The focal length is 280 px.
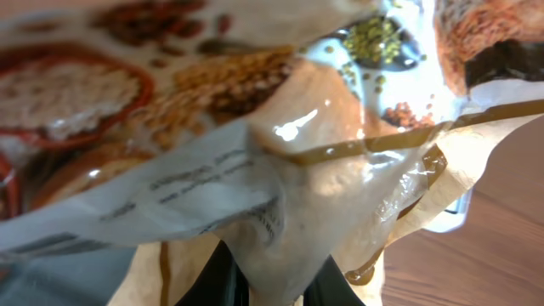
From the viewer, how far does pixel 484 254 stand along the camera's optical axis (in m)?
0.597

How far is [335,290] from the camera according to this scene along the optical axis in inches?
2.40

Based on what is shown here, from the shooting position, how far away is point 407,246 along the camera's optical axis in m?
0.566

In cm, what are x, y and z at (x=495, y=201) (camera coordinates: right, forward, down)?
(54.0, 66.2, 11.4)

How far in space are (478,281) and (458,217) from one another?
146 millimetres

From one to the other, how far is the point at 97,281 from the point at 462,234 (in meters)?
0.707

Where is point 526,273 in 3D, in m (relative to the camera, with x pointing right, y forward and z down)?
(0.556, 0.600, 0.261)

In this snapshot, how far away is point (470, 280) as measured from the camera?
56.5 cm

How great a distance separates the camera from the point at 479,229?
2.042 ft

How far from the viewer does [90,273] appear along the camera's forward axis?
39.6cm

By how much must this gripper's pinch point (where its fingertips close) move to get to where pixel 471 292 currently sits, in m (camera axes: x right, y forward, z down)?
(0.403, 0.458, 0.248)

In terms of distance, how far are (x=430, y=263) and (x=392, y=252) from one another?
8.8 cm

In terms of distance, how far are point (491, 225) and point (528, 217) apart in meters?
0.113

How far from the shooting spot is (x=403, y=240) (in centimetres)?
57.0

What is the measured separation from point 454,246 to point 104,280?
662mm

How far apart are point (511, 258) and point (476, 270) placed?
0.106 metres

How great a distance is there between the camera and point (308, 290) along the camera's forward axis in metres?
0.061

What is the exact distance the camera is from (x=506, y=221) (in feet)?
2.126

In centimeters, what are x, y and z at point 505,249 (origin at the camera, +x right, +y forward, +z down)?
(52.3, 61.5, 21.5)
